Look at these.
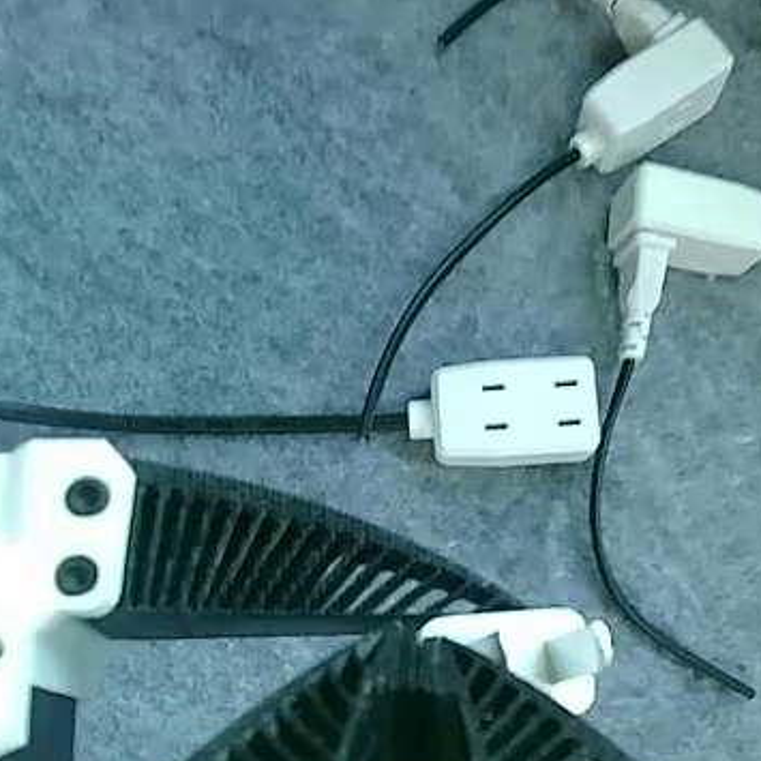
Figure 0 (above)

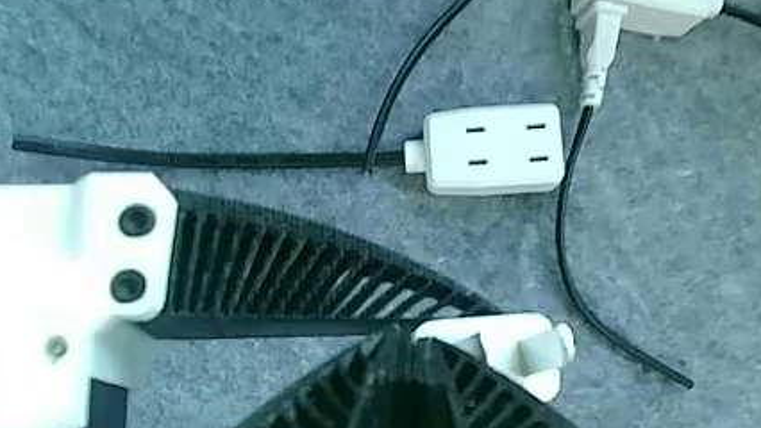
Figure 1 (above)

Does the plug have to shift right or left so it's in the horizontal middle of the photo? Left
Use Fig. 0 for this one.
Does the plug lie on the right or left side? Right
